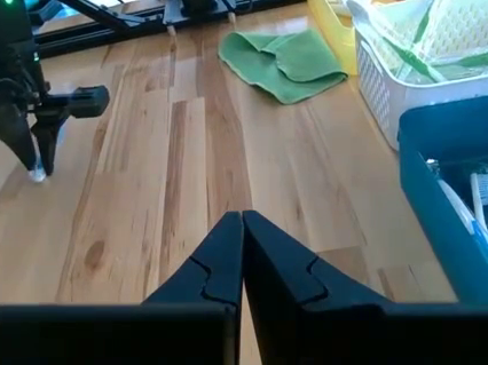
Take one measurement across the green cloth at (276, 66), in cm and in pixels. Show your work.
Physical span ≈ 14.3 cm
Edges: (231, 69), (339, 64)
Span in pixels = √((339 − 231)² + (69 − 64)²) = 108 px
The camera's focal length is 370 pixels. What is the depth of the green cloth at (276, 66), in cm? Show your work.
Depth = focal length × physical span ÷ span in pixels = 370 × 14.3 ÷ 108 = 49.0 cm
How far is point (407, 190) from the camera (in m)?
0.317
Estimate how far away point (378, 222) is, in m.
0.310
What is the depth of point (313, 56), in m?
0.485
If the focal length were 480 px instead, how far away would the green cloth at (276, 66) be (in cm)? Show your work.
Depth = focal length × physical span ÷ span in pixels = 480 × 14.3 ÷ 108 = 63.6 cm
